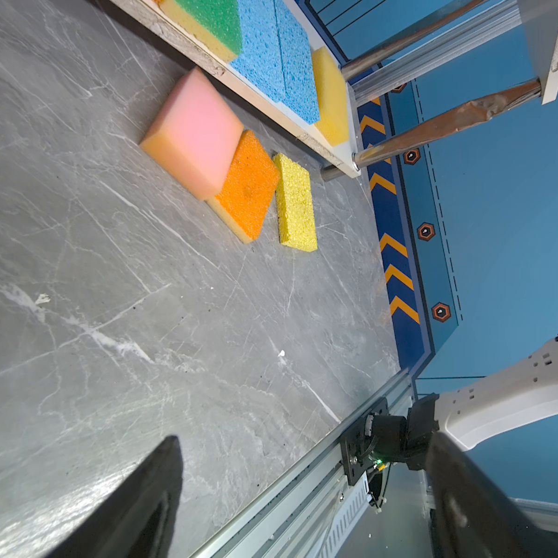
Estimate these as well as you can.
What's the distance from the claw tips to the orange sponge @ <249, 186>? Roughly 30.6 centimeters
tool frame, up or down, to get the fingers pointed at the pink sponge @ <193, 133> Up
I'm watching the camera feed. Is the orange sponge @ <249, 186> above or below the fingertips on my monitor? Above
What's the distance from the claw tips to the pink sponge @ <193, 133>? Roughly 27.7 centimeters
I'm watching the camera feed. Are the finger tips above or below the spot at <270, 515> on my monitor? Above
